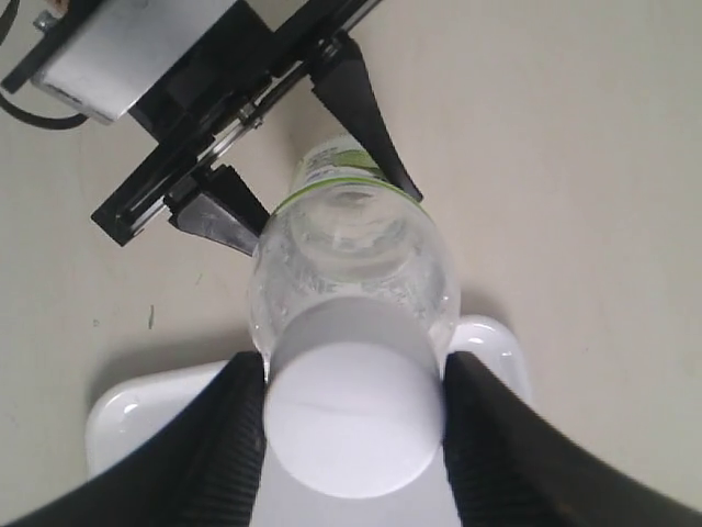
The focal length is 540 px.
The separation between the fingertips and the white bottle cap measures 2.1 centimetres.
